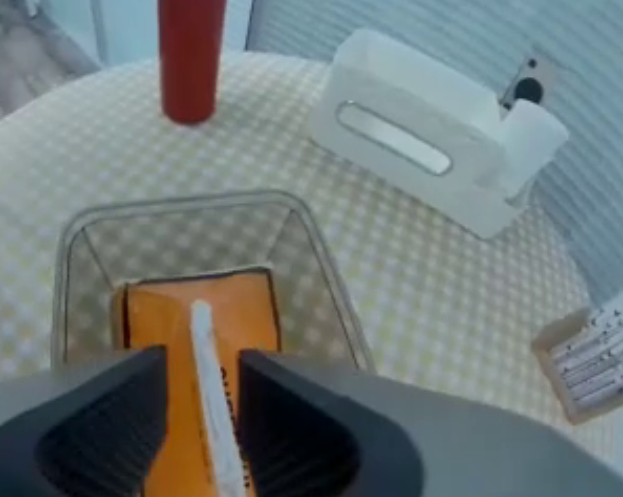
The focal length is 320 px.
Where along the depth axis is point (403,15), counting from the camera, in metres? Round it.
~0.50 m
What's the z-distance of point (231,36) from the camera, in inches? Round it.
~27 in
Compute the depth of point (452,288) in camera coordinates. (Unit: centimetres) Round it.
~31 cm
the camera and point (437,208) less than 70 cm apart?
Yes
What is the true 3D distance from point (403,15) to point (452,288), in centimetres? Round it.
~49 cm
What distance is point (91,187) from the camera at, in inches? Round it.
~9 in
